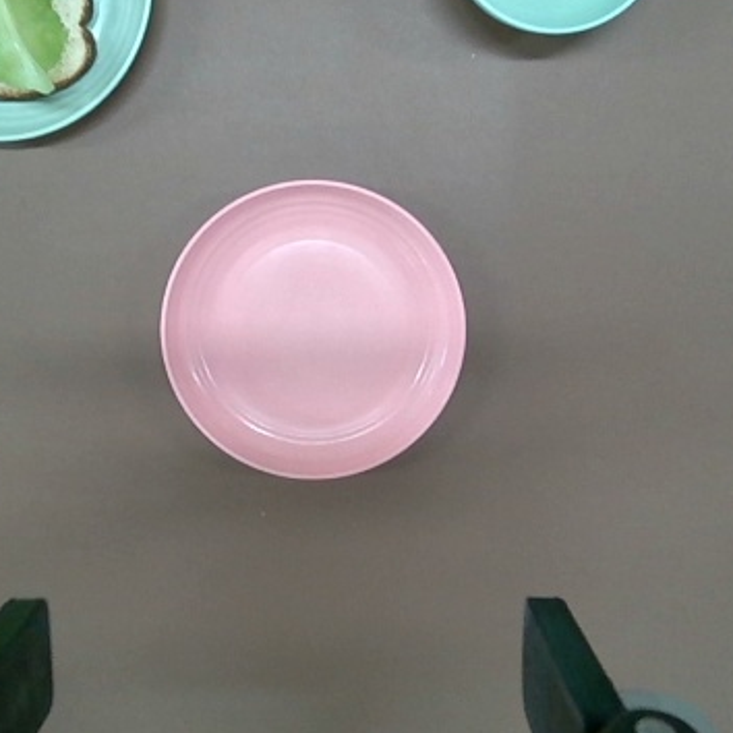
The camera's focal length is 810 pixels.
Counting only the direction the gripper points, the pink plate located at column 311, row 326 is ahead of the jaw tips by 385 mm.
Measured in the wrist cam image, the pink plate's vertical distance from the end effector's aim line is 20 mm up.
